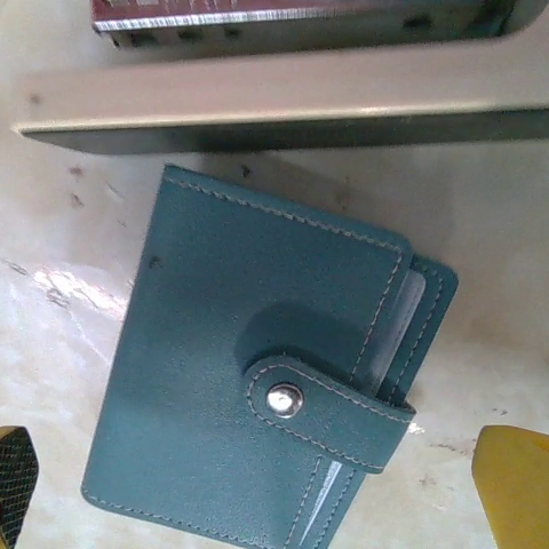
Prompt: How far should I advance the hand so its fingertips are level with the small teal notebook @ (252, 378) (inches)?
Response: 0.7 inches

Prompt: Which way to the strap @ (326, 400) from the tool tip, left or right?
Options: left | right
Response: right

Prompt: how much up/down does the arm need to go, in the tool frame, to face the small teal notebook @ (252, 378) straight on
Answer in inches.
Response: 0.1 inches up

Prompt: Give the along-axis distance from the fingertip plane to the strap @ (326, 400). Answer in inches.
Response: 0.6 inches

